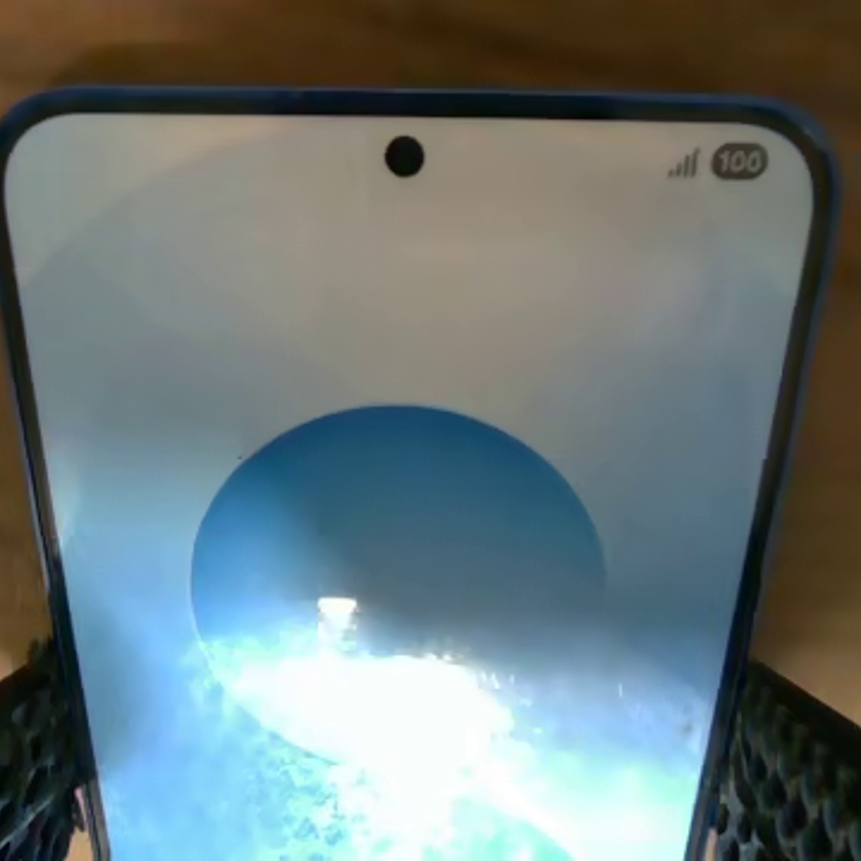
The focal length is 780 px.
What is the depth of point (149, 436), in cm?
7.4
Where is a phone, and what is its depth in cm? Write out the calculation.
Location: (407, 455)
Edge pixels: (29, 474), (780, 474)
Span in pixels = 780 - 29 = 751 px
Real span ~ 7.3 cm
Distance from the camera = focal length * real span / span in pixels = 780 * 7.3 / 751 = 7.6 cm
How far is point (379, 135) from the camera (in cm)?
6.4
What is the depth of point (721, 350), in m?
0.07
